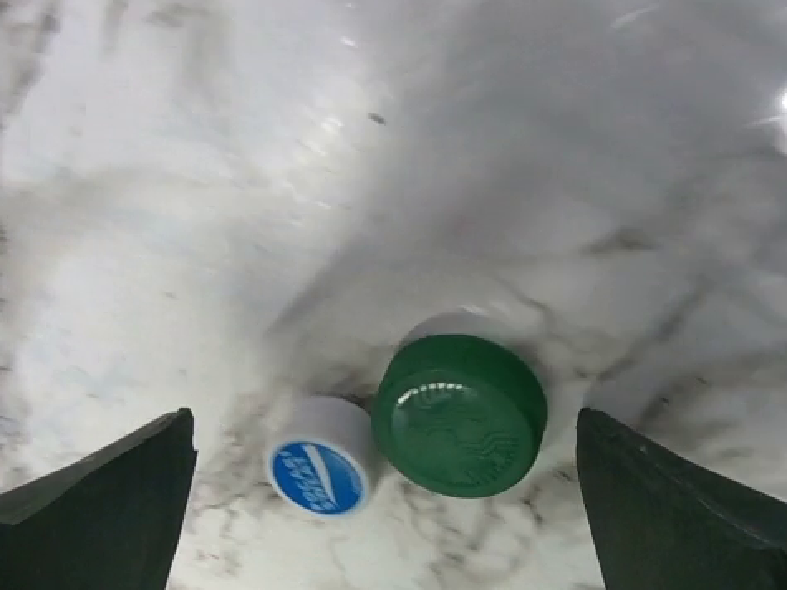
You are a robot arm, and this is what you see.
> If someone pokes the left side of the blue-white cap at pixel 325,466 from the camera's perspective, does it slide farther or closer with respect to the green cap at pixel 461,405?
A) closer B) farther
A
> If a cursor that belongs on the blue-white cap at pixel 325,466 sat on the green cap at pixel 461,405 instead, which way would it be off, left or right?
A) left B) right
B
